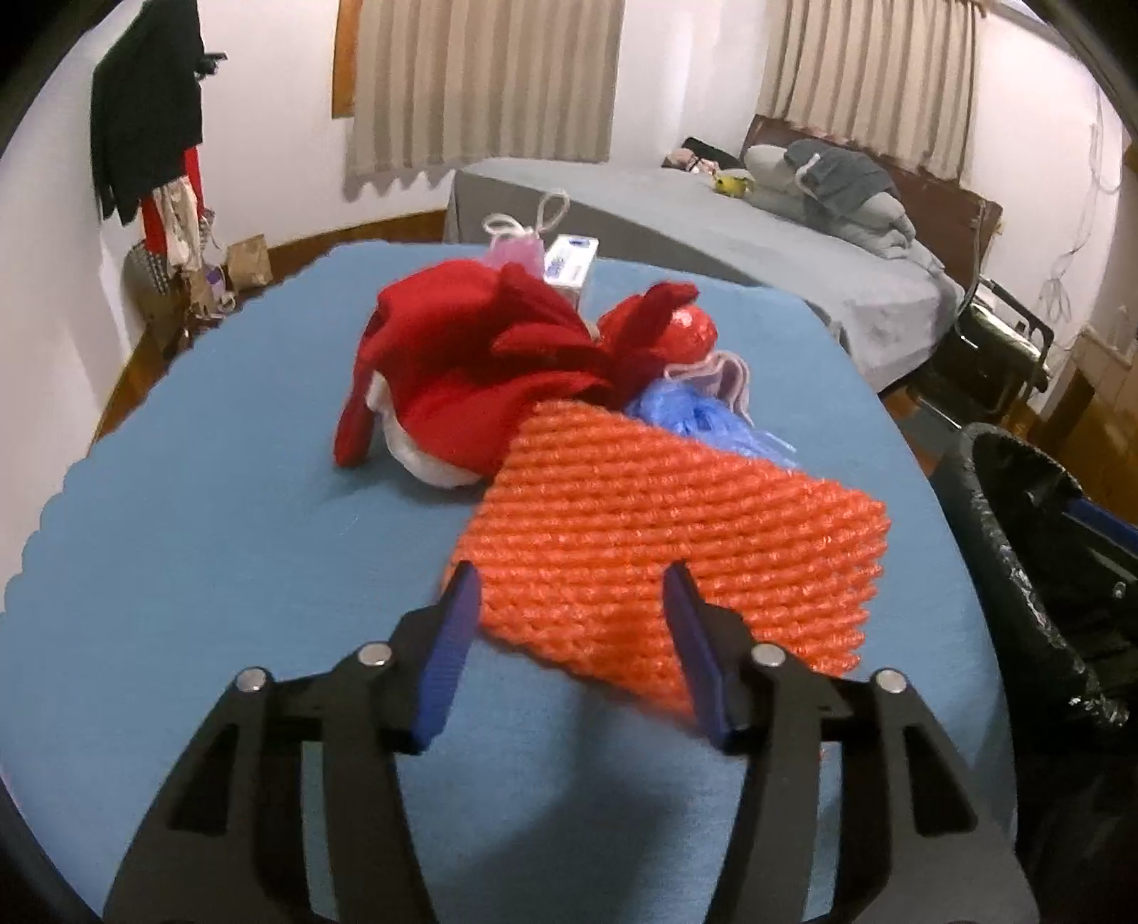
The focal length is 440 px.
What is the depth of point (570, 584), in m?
0.137
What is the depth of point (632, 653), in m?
0.125
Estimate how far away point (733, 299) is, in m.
0.397
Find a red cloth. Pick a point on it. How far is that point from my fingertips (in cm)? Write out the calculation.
Where the fingertips would meet: pixel (571, 579), depth ~ 13.1 cm
Red cloth: pixel (468, 345), depth ~ 14.7 cm
Forward = object depth - fingertip depth = 14.7 - 13.1 = 1.6 cm
Right of the fingertips ~ -3.6 cm
Down from the fingertips ~ -7.7 cm
Straight-line distance = sqrt(forward**2 + right**2 + down**2) = sqrt(1.6**2 + (-3.6)**2 + (-7.7)**2) = 8.6 cm
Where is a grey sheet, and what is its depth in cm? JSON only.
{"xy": [883, 309], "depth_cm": 81.5}
